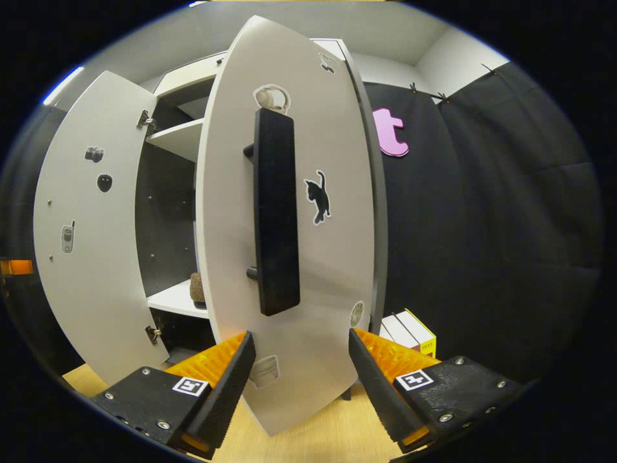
Measured in 3D, the distance from the spot at pixel column 157, row 214 to the spot at pixel column 381, row 141 is 86 centimetres.
From where the picture was taken, the spot at pixel column 436, row 191 is about 74 centimetres away.
The nearer to the camera, of the spot at pixel column 455, row 250 and the spot at pixel column 157, row 214, is the spot at pixel column 157, row 214.
Of the spot at pixel column 376, row 154 and the spot at pixel column 427, row 157, the one farther from the camera is the spot at pixel column 427, row 157.
The z-distance from the camera to the spot at pixel column 388, row 299 is 73 centimetres.
